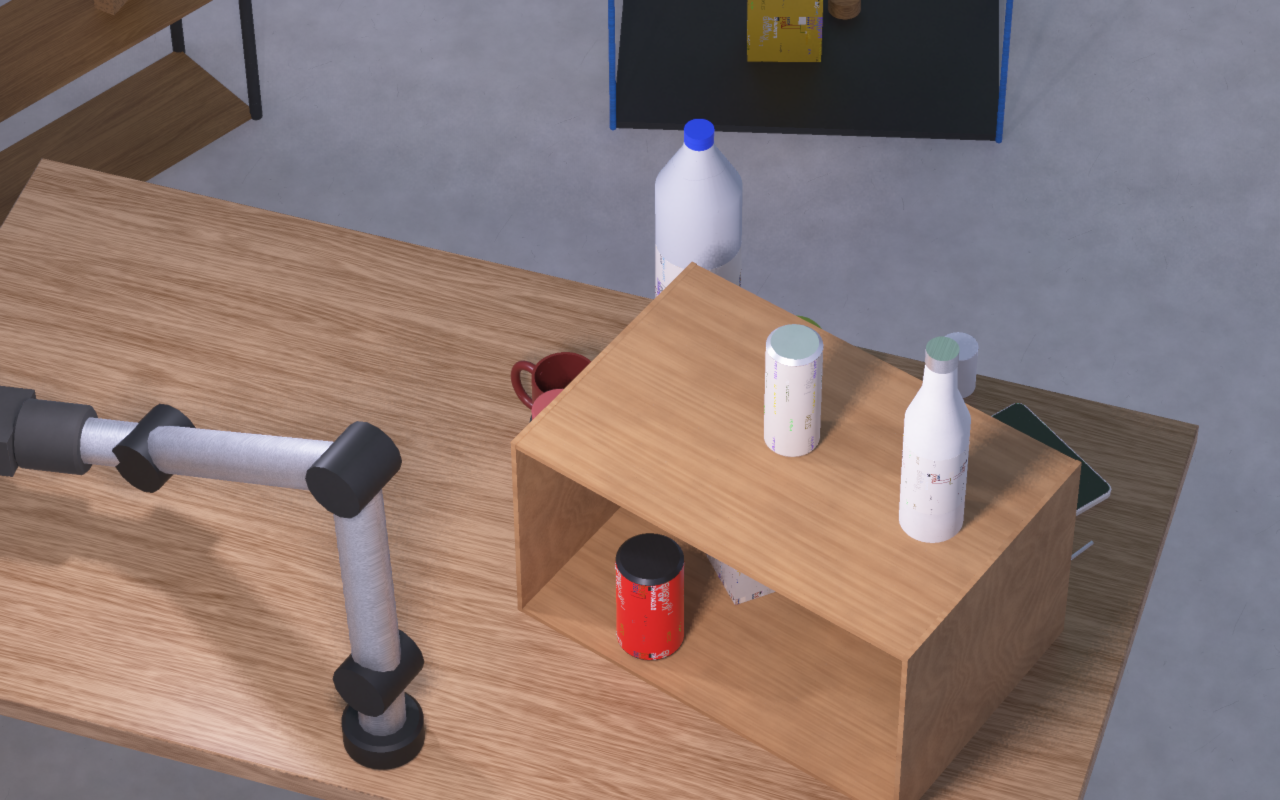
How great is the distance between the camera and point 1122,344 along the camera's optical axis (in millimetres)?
5461

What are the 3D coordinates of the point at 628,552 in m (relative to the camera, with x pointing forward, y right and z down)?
(4.091, -0.011, 0.147)

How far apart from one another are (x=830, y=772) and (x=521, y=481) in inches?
15.96

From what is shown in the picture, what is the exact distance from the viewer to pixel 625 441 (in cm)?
402.6

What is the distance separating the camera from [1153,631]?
16.867 ft

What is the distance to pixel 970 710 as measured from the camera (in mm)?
4058

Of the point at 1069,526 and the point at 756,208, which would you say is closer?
the point at 1069,526

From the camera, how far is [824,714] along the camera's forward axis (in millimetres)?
4112

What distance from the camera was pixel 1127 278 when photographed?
18.177 ft

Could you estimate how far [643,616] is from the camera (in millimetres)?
4104

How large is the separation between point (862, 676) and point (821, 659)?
45mm

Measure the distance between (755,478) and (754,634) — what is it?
0.243 m

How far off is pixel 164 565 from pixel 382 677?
364mm

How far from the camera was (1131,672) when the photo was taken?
509.9cm

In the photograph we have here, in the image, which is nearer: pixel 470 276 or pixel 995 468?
pixel 995 468

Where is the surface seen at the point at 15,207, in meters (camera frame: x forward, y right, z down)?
(4.593, -0.674, -0.208)

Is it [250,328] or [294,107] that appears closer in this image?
[250,328]
